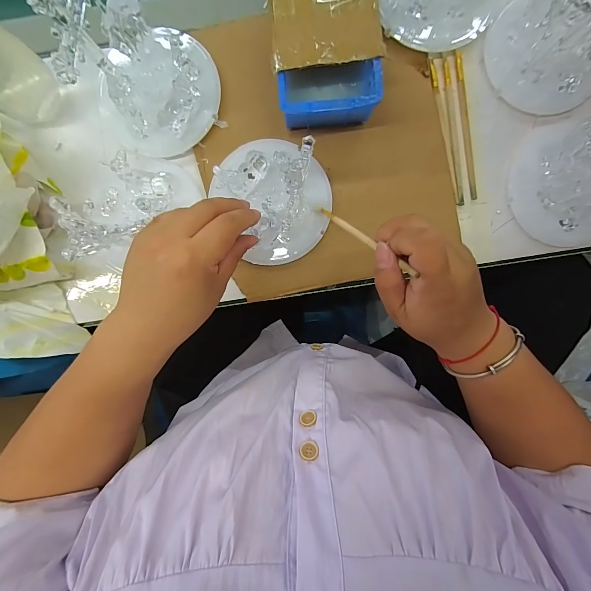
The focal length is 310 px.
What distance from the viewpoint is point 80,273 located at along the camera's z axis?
0.353 meters

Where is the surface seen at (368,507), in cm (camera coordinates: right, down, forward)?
(4.4, 12.7, 18.7)

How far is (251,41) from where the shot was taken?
0.332 metres

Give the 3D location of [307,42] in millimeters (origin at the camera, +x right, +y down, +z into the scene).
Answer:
(11, -230, 286)

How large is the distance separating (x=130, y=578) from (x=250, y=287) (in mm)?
249

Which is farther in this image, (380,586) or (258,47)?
(258,47)

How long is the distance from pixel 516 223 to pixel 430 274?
9.03 inches

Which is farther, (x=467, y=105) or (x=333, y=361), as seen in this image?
(x=467, y=105)

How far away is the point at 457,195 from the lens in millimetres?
347

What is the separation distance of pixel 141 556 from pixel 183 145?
0.350m

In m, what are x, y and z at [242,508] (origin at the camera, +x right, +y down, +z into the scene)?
(-0.032, 0.129, 0.190)

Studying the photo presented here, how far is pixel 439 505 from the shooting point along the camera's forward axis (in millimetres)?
188

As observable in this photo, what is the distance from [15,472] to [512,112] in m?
0.583

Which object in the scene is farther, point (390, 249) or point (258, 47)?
point (258, 47)

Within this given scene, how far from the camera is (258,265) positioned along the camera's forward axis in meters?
0.349

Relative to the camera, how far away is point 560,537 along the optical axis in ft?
0.635

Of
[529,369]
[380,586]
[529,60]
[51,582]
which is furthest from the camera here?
[529,60]

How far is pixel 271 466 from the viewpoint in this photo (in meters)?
0.216

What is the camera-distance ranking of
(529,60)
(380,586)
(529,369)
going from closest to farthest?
1. (380,586)
2. (529,369)
3. (529,60)

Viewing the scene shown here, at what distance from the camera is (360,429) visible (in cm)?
22.0

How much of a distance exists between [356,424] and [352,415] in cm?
1.1

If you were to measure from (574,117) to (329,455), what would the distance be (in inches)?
17.04

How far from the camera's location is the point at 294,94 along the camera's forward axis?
0.320 m
